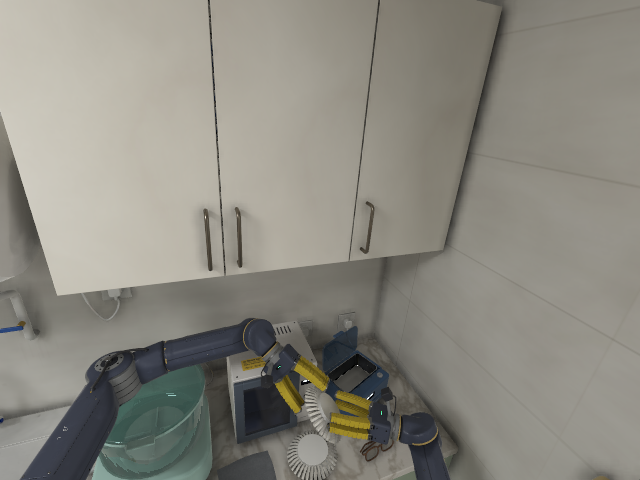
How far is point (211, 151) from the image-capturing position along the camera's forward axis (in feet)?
2.227

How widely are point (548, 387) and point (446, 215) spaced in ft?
1.707

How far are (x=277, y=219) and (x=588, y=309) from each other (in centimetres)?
72.6

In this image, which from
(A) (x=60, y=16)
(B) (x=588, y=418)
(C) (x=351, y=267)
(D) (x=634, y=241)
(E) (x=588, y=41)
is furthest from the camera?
(C) (x=351, y=267)

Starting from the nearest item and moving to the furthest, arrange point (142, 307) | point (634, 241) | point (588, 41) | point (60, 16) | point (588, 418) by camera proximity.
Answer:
point (60, 16)
point (634, 241)
point (588, 41)
point (588, 418)
point (142, 307)

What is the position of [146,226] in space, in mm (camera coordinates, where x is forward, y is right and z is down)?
(691, -382, -30)

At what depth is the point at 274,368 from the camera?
0.864 meters

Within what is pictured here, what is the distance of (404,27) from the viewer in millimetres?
722

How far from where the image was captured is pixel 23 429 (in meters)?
1.029

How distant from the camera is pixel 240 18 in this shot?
605 mm

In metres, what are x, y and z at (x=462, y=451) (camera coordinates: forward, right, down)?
(1.065, 0.483, 0.717)

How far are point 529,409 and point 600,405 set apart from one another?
0.607 feet

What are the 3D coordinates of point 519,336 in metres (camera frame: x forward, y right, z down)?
(0.834, 0.530, 0.256)

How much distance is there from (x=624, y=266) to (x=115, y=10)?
3.437ft

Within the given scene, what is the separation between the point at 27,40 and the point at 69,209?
0.950ft

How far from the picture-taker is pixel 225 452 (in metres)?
1.005

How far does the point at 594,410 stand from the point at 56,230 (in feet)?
3.921

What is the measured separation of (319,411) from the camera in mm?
837

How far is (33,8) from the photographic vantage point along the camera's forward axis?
50.3 cm

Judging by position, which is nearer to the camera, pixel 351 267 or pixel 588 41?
pixel 588 41

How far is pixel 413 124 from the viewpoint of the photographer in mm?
829

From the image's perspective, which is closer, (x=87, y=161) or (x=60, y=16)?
(x=60, y=16)

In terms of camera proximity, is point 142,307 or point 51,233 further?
point 142,307
